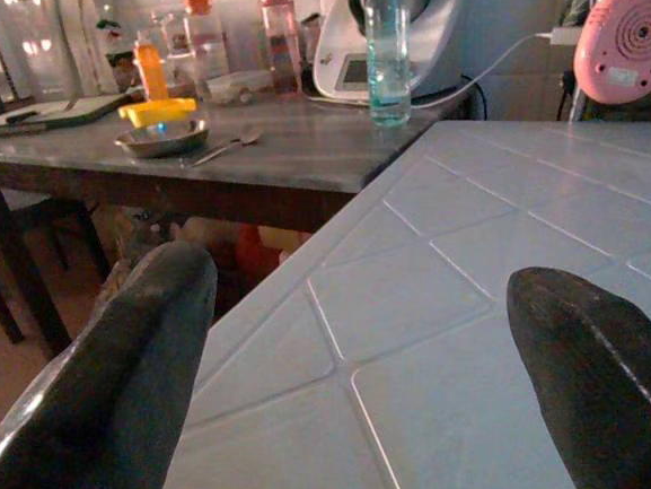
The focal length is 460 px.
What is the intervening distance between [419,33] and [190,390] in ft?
2.887

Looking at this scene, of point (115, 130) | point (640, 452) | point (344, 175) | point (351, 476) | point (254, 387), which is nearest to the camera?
point (640, 452)

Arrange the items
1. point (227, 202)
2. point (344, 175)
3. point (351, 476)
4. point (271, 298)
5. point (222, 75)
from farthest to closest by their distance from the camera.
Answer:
point (222, 75)
point (227, 202)
point (344, 175)
point (271, 298)
point (351, 476)

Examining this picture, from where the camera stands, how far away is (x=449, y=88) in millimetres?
928

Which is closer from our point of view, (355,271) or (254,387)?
(254,387)

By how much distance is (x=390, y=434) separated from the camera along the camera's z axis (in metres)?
0.200

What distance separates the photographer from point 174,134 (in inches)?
30.49

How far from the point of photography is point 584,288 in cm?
8.2

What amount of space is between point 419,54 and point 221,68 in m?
0.534

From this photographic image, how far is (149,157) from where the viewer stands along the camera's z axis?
0.705m

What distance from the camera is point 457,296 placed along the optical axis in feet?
0.953

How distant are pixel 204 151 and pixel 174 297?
0.656m

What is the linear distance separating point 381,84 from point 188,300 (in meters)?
0.681

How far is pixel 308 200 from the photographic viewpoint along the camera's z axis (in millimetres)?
561

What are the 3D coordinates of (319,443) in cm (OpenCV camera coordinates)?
(-0.3, 8.7, 19.9)

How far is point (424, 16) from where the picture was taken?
843 mm

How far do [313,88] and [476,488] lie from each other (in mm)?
1059

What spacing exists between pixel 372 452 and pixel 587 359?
142 millimetres

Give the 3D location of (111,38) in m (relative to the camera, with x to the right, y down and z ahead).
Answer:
(-0.632, -0.605, 1.340)

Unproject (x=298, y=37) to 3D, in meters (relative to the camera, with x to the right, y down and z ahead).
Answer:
(-0.065, -0.491, 1.078)

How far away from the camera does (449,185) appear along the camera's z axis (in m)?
0.476

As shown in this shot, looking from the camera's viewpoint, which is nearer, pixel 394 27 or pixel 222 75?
pixel 394 27
